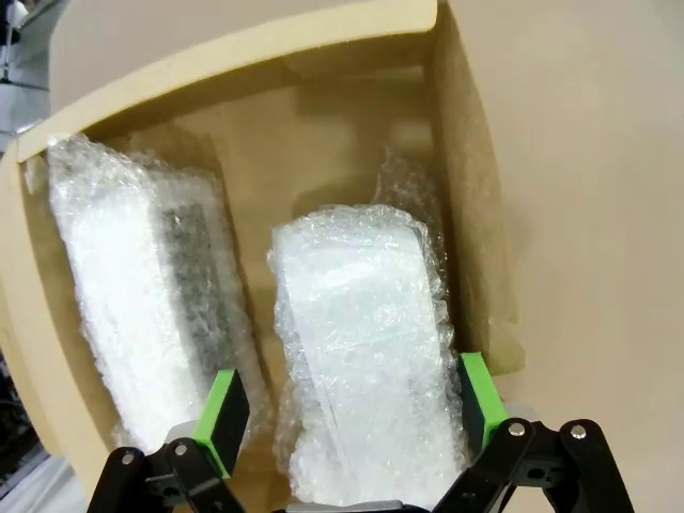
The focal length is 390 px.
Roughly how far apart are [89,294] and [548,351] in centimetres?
24.3

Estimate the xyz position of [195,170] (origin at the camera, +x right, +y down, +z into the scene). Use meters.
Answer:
(-0.075, -0.047, 0.182)

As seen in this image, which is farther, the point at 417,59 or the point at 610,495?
the point at 417,59

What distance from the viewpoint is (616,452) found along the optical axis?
0.22m

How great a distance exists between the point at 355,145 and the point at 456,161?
6.7 cm

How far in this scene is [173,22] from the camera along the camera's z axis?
0.19 m

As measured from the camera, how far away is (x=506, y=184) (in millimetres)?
186

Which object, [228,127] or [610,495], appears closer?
[610,495]

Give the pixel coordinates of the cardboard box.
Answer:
(459, 160)

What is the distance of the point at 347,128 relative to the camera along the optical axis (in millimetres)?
188

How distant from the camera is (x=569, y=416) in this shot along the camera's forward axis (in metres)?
0.21

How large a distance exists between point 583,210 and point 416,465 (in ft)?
0.51

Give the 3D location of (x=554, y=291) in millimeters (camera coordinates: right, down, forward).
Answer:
(117, 16, 196)

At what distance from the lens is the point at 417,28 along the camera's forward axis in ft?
0.31

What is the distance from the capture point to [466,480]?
0.257 ft

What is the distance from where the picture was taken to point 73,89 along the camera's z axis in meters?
0.20

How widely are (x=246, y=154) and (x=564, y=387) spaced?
0.772 feet

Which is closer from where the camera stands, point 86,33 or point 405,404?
point 405,404
